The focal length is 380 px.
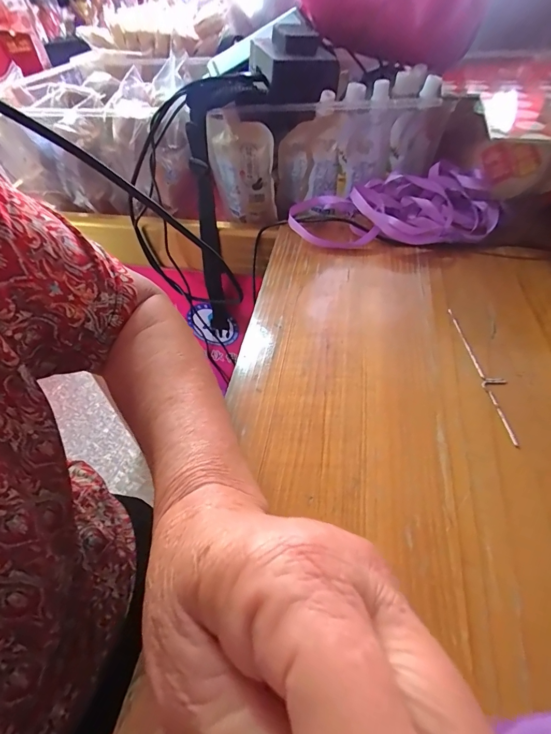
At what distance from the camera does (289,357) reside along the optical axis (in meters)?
0.284

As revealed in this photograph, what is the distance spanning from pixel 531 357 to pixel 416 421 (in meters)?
0.104

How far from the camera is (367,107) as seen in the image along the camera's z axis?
0.396m

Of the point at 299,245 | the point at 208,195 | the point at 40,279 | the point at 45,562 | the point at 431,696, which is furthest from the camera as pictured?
the point at 208,195

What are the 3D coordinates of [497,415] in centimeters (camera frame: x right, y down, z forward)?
(13.7, 3.0, 23.2)

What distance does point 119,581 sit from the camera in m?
0.337

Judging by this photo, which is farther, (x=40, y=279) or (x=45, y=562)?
(x=45, y=562)

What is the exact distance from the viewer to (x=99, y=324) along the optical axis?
240 mm

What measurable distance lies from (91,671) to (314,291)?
1.137ft

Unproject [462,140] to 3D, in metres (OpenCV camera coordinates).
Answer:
(0.211, -0.256, 0.423)

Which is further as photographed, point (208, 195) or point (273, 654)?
point (208, 195)

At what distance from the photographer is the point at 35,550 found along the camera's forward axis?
0.226m

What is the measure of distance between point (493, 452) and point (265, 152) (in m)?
0.393

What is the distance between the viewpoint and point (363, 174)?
0.445 meters

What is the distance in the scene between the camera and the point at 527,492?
205 millimetres

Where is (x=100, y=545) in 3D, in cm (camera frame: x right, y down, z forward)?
(-15.4, 15.7, 33.0)

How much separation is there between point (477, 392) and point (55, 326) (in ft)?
0.875

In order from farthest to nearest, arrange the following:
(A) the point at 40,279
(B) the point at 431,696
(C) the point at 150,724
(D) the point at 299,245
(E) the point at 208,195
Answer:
(E) the point at 208,195 → (D) the point at 299,245 → (A) the point at 40,279 → (C) the point at 150,724 → (B) the point at 431,696

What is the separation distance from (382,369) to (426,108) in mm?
315

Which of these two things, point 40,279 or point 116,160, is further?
point 116,160

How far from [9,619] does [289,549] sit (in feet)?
0.789

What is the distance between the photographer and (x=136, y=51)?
0.657m

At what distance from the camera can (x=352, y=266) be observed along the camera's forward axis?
1.179 feet
